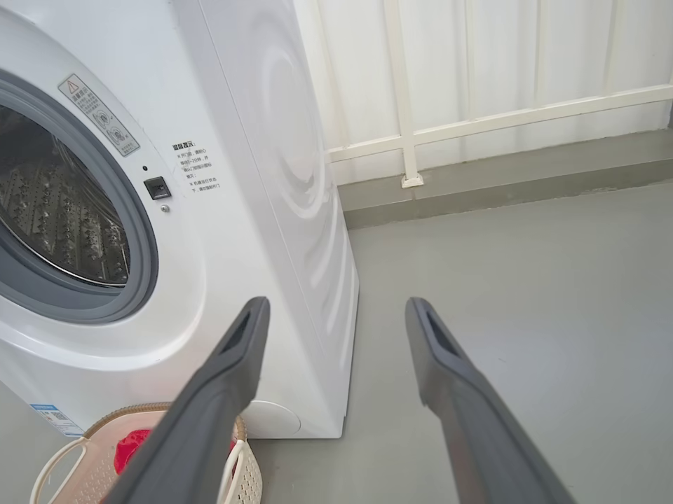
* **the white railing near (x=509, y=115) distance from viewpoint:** 1197 millimetres
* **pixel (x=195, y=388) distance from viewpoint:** 72 millimetres
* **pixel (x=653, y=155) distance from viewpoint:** 1077 millimetres
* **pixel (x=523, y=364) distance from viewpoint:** 636 millimetres
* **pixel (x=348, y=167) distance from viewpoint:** 1400 millimetres
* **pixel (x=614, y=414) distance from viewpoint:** 520 millimetres
